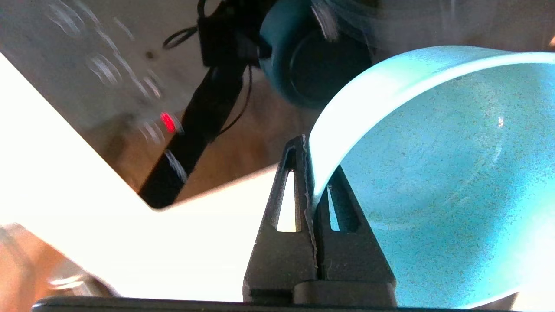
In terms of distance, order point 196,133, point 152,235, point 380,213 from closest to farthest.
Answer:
point 380,213 → point 196,133 → point 152,235

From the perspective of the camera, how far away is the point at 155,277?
0.968 ft

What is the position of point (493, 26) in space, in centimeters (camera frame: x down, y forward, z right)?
(-9.0, 18.9, 14.5)

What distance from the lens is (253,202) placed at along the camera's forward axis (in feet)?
0.829

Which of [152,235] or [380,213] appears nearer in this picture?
[380,213]

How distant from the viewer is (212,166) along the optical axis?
21.8 cm

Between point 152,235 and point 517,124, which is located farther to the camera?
point 152,235

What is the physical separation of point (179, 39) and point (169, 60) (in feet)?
0.046

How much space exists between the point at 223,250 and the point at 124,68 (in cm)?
19.3

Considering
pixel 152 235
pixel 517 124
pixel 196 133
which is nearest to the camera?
pixel 517 124

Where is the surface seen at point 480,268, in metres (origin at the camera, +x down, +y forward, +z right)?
(0.056, 0.143, 0.103)

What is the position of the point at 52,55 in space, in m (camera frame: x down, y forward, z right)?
(-0.059, 0.157, -0.127)

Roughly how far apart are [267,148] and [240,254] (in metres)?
0.137

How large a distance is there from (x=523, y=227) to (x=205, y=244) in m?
0.243

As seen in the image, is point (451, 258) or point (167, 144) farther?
point (167, 144)

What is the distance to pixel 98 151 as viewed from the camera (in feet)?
0.641

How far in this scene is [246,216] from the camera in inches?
10.29

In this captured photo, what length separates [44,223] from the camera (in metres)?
0.233

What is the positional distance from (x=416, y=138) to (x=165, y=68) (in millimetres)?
150

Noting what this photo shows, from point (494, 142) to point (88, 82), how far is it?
23.0 centimetres

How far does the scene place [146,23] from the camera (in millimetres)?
155

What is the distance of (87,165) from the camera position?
0.207 metres

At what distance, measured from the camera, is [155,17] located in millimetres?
154
